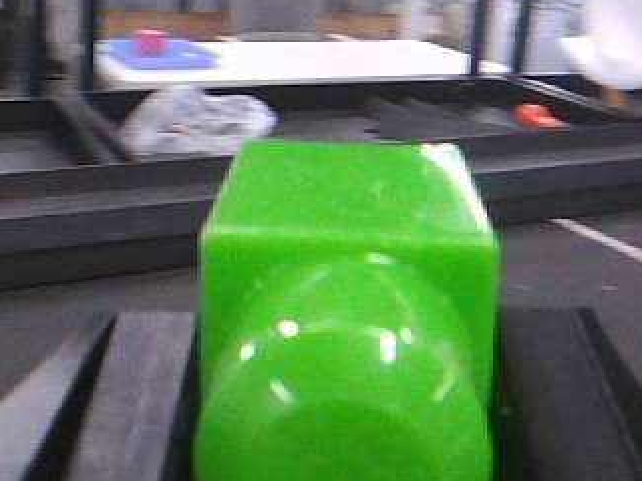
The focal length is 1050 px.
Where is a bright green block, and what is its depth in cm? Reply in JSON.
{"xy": [350, 255], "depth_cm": 10.9}
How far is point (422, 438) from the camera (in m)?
0.095
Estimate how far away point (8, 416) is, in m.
0.100
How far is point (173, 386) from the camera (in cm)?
10.7
